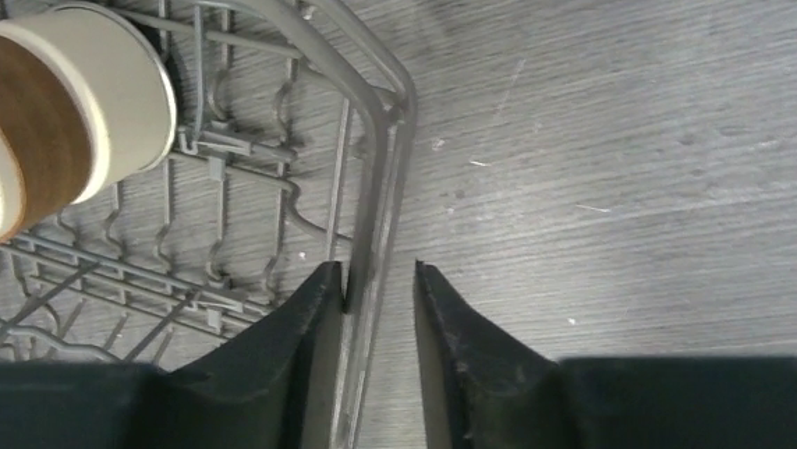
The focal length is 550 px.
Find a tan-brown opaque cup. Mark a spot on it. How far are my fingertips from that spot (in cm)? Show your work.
Where the fingertips would meet: at (377, 275), depth ≈ 14.9 cm
Tan-brown opaque cup: at (20, 161), depth ≈ 17.0 cm
Ahead = object depth - fingertip depth = 17.0 - 14.9 = 2.1 cm
Right of the fingertips ≈ -11.2 cm
Down from the fingertips ≈ -3.3 cm
Distance = √(ahead² + right² + down²) = √(2.1² + (-11.2)² + (-3.3)²) = 11.9 cm
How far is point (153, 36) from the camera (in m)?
0.234
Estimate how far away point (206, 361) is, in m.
0.081
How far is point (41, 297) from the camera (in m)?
0.307
